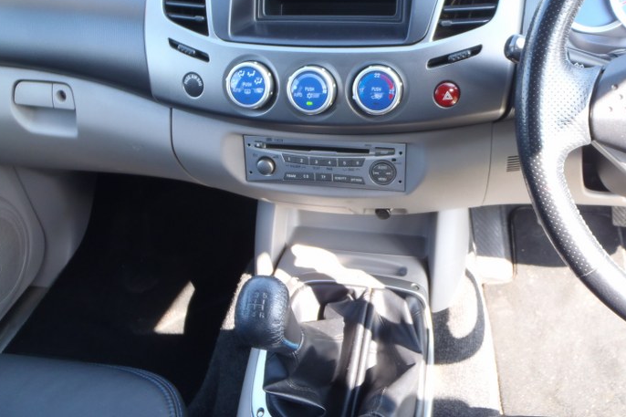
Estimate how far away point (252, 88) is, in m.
0.602
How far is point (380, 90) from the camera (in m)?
0.579
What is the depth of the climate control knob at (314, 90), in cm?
59.8
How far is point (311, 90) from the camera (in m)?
0.587
